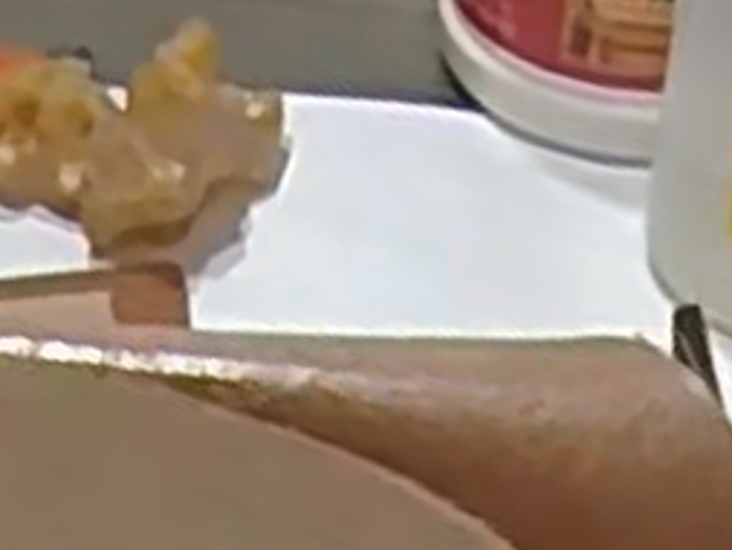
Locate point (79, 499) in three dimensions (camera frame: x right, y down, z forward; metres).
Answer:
(-0.020, 0.016, 0.147)

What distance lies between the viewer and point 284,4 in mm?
717

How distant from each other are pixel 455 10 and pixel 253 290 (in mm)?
112

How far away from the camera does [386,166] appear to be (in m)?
0.625

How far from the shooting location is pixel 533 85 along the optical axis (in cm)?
62.8

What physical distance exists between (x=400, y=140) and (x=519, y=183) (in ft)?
0.124

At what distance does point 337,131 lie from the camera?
0.634 metres

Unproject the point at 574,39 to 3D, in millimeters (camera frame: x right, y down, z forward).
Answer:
(57, -65, 604)

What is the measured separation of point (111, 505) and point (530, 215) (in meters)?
0.472

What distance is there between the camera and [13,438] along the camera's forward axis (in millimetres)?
148

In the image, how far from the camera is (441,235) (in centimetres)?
60.8

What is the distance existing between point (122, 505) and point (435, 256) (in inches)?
17.99

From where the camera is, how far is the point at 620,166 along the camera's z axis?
0.628 meters

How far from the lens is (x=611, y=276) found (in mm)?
593

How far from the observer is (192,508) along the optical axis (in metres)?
0.147

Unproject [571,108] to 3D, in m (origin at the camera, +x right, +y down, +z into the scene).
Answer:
(0.058, -0.047, 0.623)
